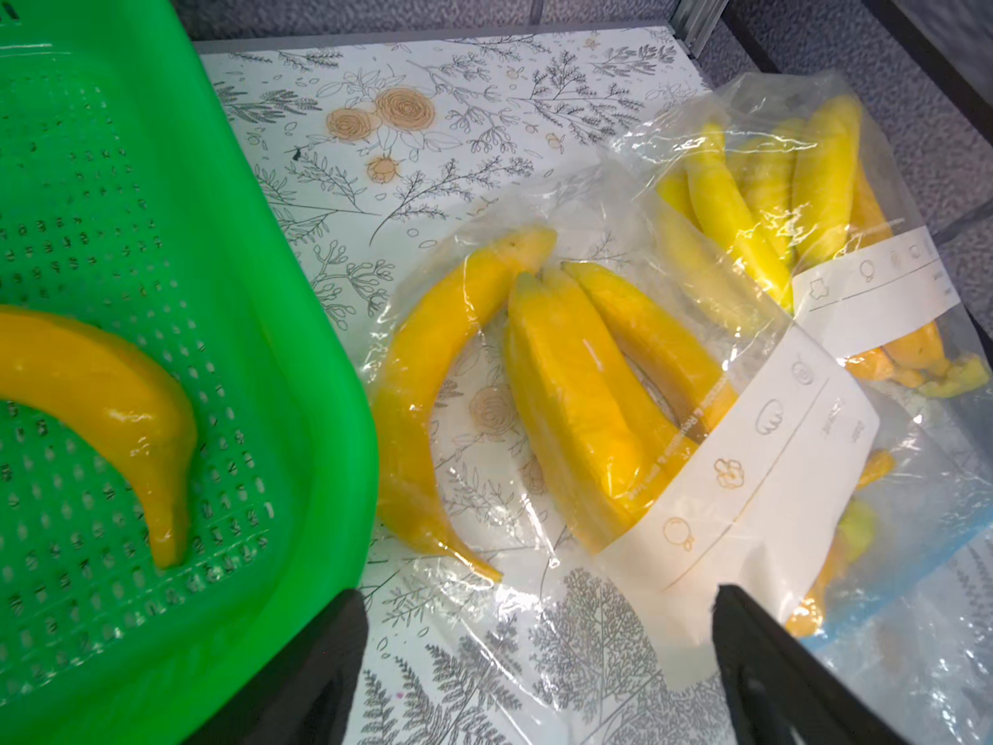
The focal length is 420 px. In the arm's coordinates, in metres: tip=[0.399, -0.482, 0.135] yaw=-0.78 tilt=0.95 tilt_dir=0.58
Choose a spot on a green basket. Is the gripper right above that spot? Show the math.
Green basket: pixel (99, 205)
Going straight down, the gripper lands at: (468, 596)
Gap right in the image ≈ -0.194 m
Gap up in the image ≈ 0.164 m
Image right, in the arm's axes = (cos(yaw), sin(yaw)) = (cos(-0.78), sin(-0.78)) = (0.711, -0.703)
Image up, in the arm's axes = (-sin(yaw), cos(yaw)) = (0.703, 0.711)
Move = gap right * image right + gap up * image up = -0.194 * (0.711, -0.703) + 0.164 * (0.703, 0.711) = (-0.023, 0.253) m
Goal = tip + move = (0.399, -0.482) + (-0.023, 0.253) = (0.376, -0.229) m
Length of the move = sqrt((-0.023)^2 + 0.253^2) = 0.254 m
Lined up (within 0.02 m)? 0.254 >= 0.02, so no
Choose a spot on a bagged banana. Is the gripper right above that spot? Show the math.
Bagged banana: pixel (769, 159)
Going straight down, the gripper lands at: (468, 596)
Gap right in the image ≈ 0.162 m
Gap up in the image ≈ 0.227 m
Image right, in the arm's axes = (cos(yaw), sin(yaw)) = (cos(-0.78), sin(-0.78)) = (0.711, -0.703)
Image up, in the arm's axes = (-sin(yaw), cos(yaw)) = (0.703, 0.711)
Move = gap right * image right + gap up * image up = 0.162 * (0.711, -0.703) + 0.227 * (0.703, 0.711) = (0.275, 0.048) m
Goal = tip + move = (0.399, -0.482) + (0.275, 0.048) = (0.674, -0.434) m
Length of the move = sqrt(0.275^2 + 0.048^2) = 0.279 m
Lined up (within 0.02 m)? 0.279 >= 0.02, so no
